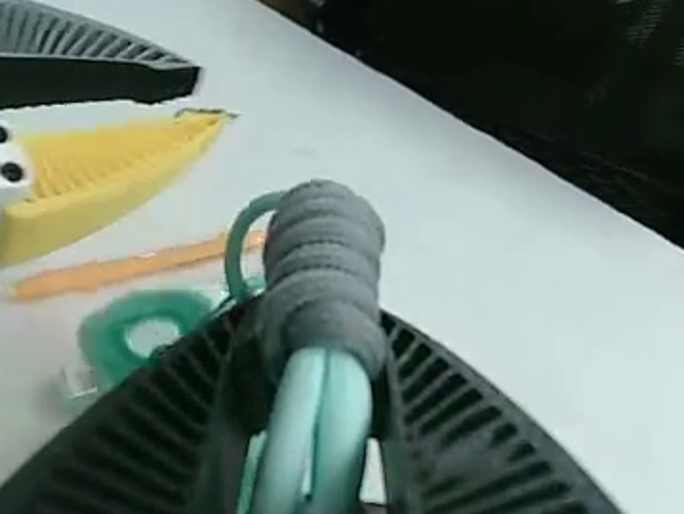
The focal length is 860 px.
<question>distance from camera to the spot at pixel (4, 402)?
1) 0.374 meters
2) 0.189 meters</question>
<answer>1</answer>
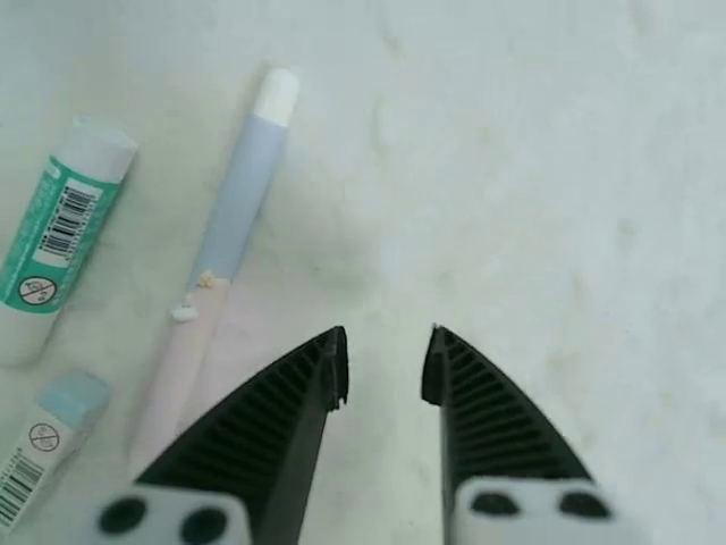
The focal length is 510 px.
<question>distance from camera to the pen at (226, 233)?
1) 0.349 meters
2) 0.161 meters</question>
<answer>2</answer>
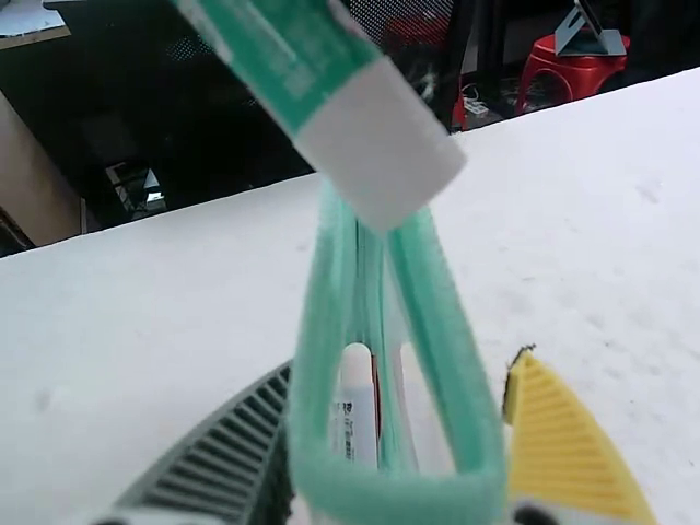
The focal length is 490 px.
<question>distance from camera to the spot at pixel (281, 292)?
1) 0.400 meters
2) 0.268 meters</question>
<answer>1</answer>
